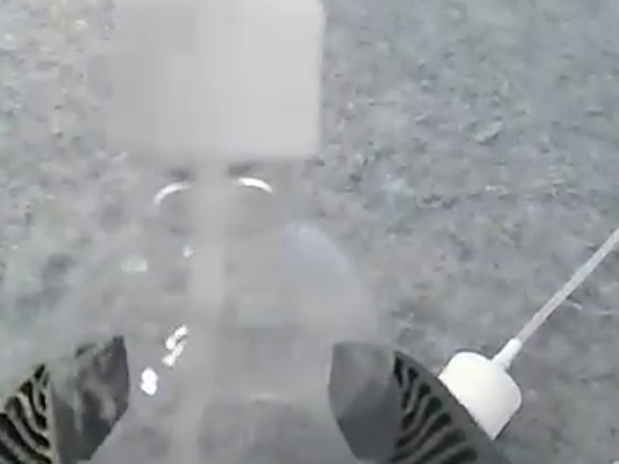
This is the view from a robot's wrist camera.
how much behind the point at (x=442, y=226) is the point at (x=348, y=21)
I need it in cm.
5.2 cm

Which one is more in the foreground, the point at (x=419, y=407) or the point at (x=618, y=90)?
the point at (x=419, y=407)

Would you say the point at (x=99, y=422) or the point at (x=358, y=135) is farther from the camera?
the point at (x=358, y=135)

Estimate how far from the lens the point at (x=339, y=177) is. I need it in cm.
28.3 cm

